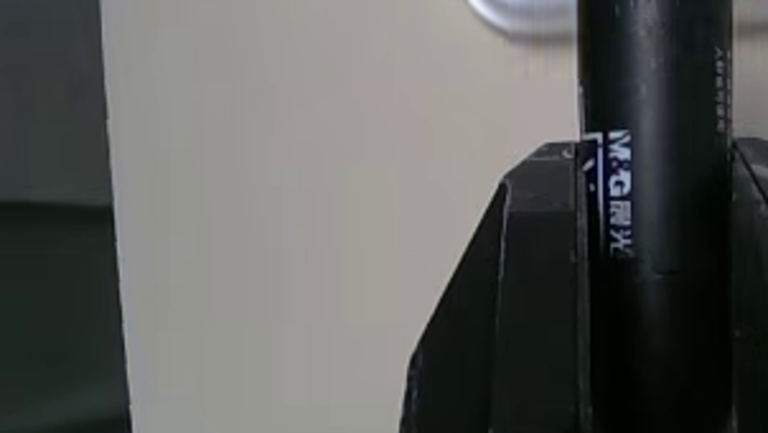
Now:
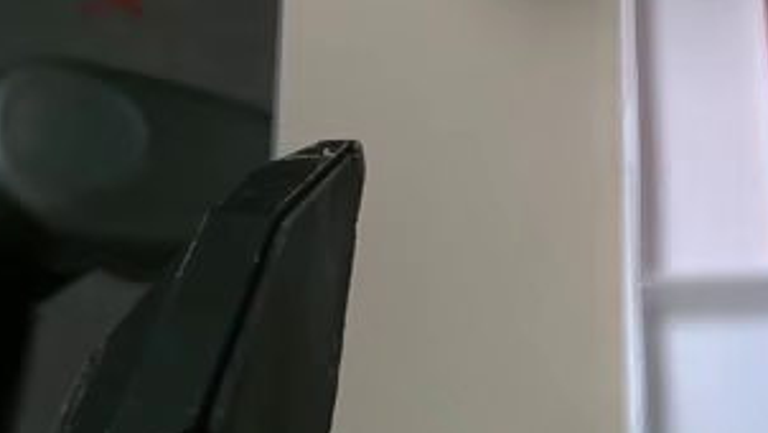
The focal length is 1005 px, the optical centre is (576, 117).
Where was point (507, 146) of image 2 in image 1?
out of view
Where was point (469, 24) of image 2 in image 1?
out of view
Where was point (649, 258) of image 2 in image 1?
out of view
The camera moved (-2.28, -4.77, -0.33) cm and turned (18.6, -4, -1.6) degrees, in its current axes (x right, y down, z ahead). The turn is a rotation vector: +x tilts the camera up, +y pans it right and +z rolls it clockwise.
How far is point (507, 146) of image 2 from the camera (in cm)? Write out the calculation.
Match in image 1: out of view, so can't triangulate
Estimated depth ≈ 25.3 cm
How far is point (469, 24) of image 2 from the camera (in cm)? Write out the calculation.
Match in image 1: out of view, so can't triangulate
Estimated depth ≈ 27.4 cm
